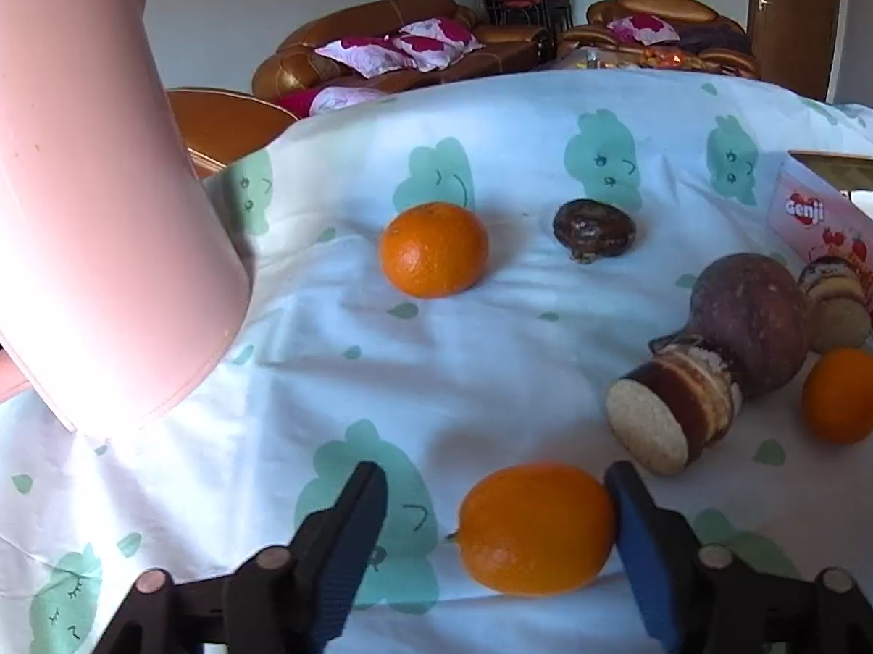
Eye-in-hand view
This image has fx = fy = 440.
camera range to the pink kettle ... 13.9 centimetres
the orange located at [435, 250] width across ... 4.7 centimetres
